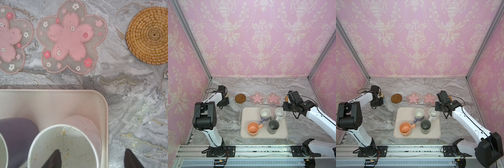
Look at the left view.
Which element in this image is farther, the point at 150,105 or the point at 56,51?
the point at 56,51

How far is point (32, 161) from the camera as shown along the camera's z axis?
0.15 metres

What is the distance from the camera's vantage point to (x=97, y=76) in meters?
0.24

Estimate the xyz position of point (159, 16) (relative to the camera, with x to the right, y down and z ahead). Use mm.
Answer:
(148, -123, 227)

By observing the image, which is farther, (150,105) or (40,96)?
(40,96)

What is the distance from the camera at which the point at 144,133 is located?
21.2 cm

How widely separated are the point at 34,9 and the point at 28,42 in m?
0.07

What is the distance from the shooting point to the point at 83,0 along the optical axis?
10.38 inches

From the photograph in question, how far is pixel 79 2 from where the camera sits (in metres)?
0.26

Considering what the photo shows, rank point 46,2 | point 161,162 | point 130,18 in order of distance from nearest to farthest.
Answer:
point 161,162, point 130,18, point 46,2

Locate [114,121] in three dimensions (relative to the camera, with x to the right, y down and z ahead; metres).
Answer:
(0.061, 0.068, 0.225)

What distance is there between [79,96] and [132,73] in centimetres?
11.3

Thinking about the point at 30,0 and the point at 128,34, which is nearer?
the point at 128,34

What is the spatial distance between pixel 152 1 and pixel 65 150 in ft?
1.06

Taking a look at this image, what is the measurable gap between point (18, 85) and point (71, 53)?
0.438 ft

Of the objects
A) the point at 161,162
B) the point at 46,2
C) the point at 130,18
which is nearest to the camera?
the point at 161,162

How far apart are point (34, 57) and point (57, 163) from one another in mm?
230

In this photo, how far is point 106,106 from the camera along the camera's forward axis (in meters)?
0.22

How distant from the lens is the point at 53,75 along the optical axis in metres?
0.26

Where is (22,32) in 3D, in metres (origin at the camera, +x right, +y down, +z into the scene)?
(-0.136, -0.108, 0.281)

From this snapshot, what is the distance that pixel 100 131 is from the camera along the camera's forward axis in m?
0.23

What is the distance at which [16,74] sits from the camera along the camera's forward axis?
10.82 inches

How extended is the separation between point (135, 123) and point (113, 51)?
137 millimetres
